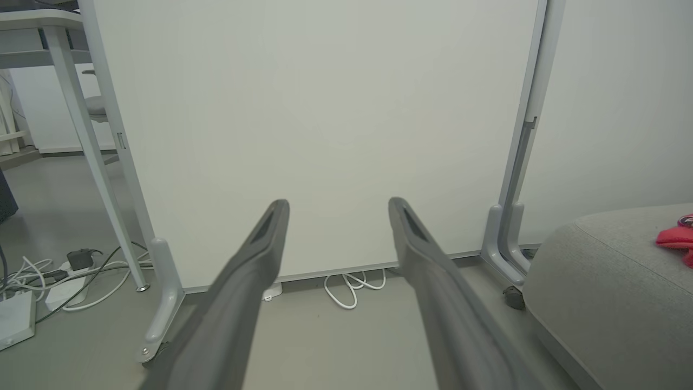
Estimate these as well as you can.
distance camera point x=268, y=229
9.0 centimeters
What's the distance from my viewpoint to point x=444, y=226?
80.7 centimeters
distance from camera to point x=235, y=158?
62.4 centimeters
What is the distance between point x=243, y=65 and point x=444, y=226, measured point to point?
68.9 centimeters
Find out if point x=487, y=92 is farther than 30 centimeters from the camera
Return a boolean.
True
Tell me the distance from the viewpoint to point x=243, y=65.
55.6 centimeters
